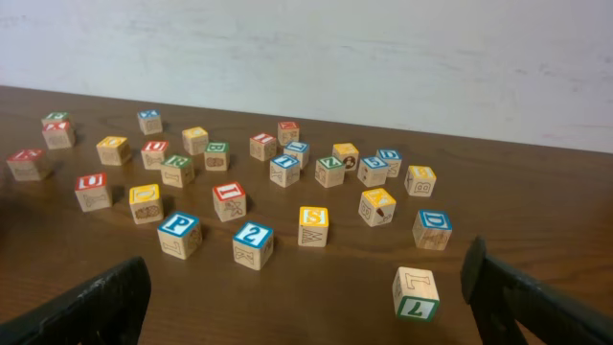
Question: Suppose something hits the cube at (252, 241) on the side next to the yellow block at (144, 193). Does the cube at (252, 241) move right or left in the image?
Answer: right

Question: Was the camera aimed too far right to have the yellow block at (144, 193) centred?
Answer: yes

